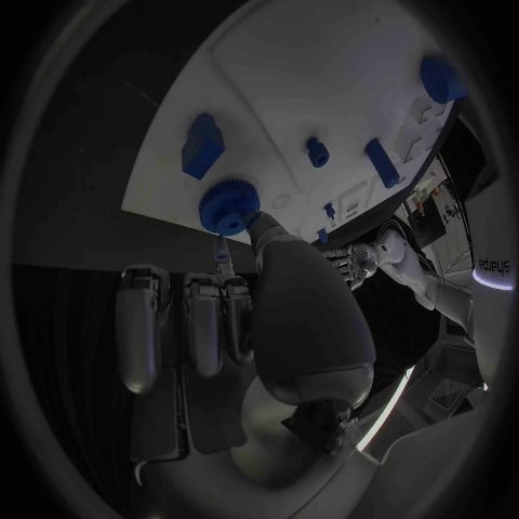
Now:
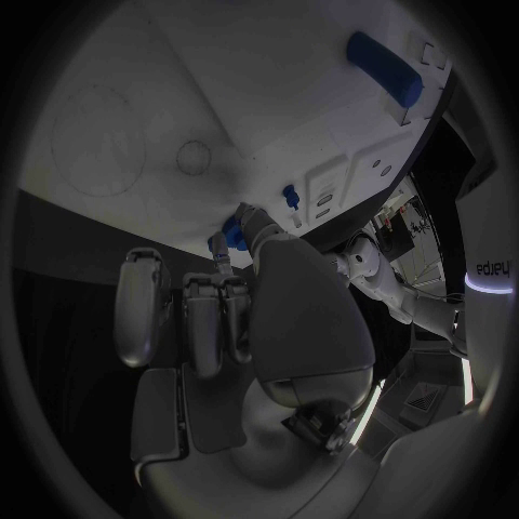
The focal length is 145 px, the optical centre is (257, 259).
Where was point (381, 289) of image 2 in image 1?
[406, 275]
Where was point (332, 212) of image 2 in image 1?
[358, 212]
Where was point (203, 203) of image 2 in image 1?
[278, 220]
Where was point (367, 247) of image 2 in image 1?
[390, 238]
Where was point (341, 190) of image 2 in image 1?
[364, 199]
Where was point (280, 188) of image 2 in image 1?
[322, 205]
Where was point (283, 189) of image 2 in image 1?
[324, 206]
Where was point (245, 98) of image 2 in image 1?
[313, 181]
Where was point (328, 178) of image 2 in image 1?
[354, 196]
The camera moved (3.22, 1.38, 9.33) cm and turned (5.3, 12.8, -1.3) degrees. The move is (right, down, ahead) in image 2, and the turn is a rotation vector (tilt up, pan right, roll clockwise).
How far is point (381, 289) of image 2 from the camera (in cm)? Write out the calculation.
In image 1: (406, 275)
Lens distortion: too large to triangulate
Depth ≈ 32.5 cm
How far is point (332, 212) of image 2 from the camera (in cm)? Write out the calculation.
In image 1: (358, 212)
Lens distortion: too large to triangulate
Depth ≈ 24.1 cm
